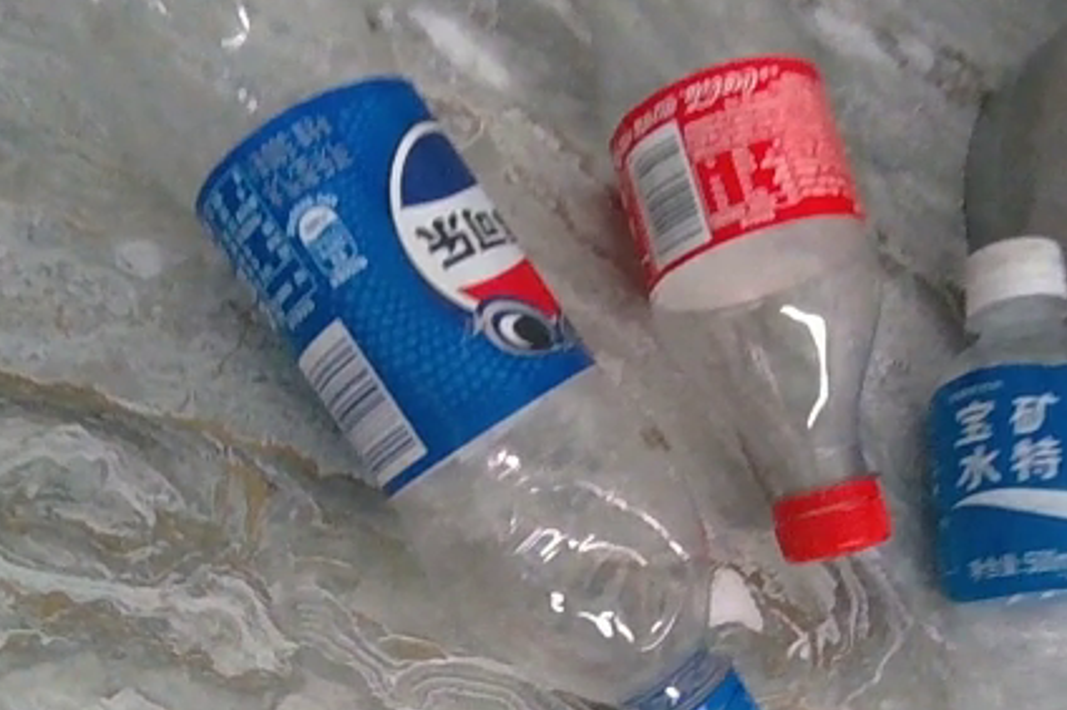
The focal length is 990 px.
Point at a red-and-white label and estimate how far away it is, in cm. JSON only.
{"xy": [731, 154], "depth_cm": 24.8}
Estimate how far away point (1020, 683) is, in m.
0.326
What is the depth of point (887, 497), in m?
0.321
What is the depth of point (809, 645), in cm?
29.5
